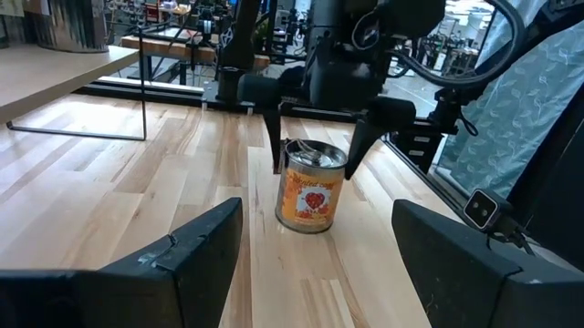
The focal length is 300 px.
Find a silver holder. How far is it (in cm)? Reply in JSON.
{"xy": [311, 186], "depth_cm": 33.3}
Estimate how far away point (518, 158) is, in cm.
207.7
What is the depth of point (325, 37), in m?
0.286
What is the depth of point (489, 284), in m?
0.061
